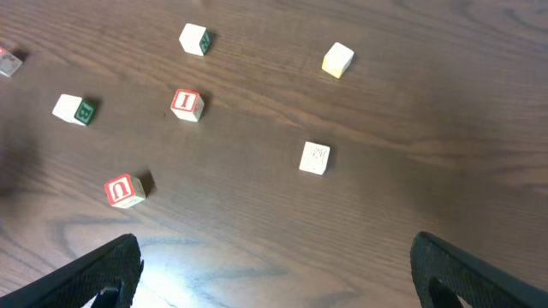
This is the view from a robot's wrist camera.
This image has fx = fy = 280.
Suppose a gust pushed the pale block near (x=314, y=157) rightward in the camera's view. Would that bring it nearer to the green-sided block near (x=84, y=115) side to side?
=> No
From the camera's spot, on which side of the pale block near (x=314, y=157) should I tell someone to look for the green-sided block near (x=84, y=115), left or right?
=> Left
